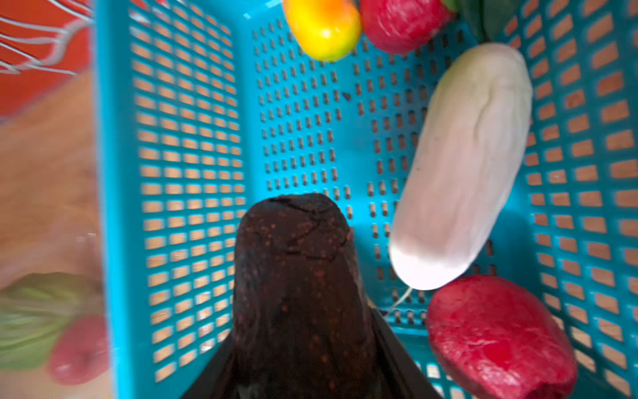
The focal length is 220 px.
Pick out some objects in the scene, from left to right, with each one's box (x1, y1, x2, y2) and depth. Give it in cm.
red radish: [47, 315, 109, 385], 23.0 cm
blue plastic basket: [96, 0, 638, 399], 18.5 cm
yellow orange fruit: [282, 0, 362, 62], 15.1 cm
red radish: [360, 0, 455, 54], 13.1 cm
white radish: [389, 43, 533, 290], 11.1 cm
red radish: [427, 276, 578, 399], 10.5 cm

